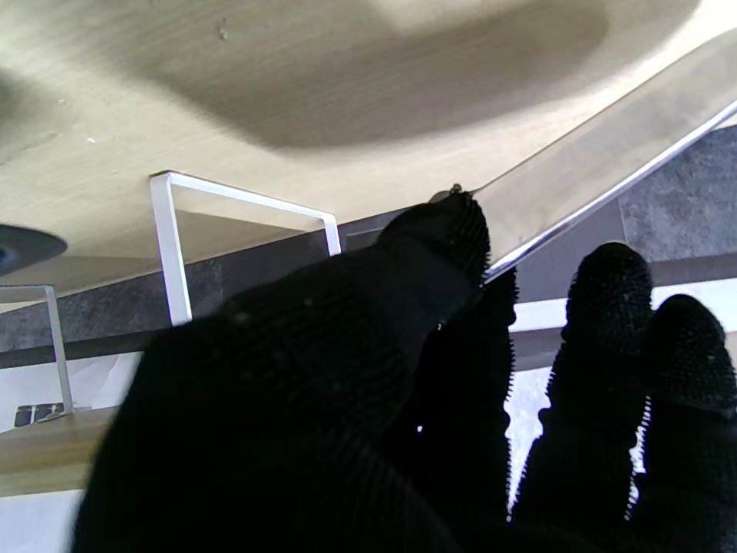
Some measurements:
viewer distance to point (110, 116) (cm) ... 17.8
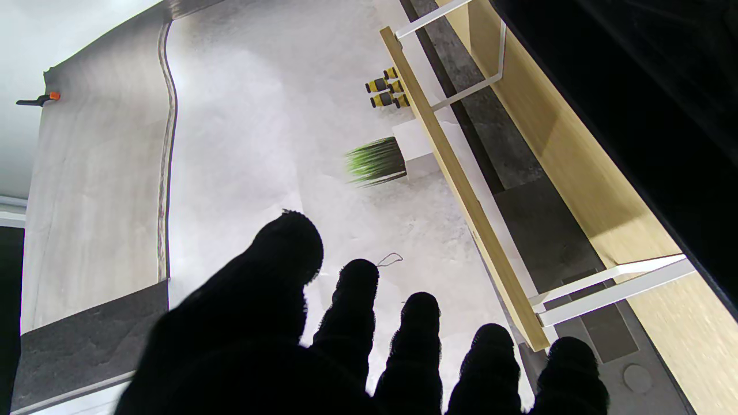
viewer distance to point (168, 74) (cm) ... 79.5
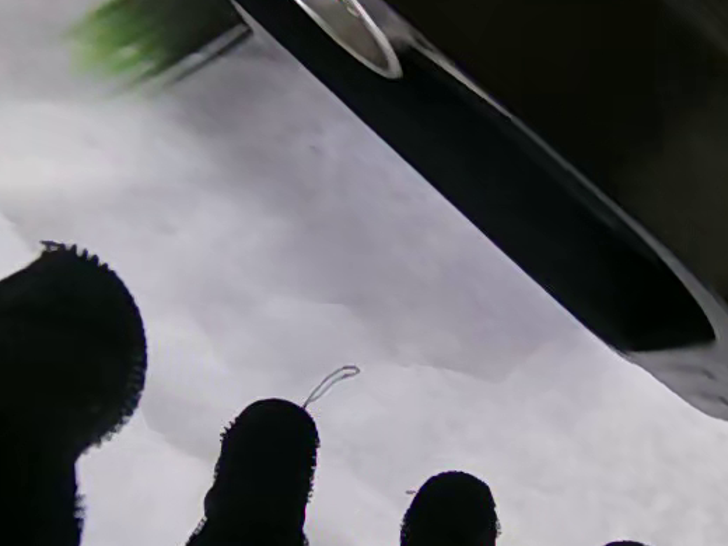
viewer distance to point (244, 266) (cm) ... 44.9
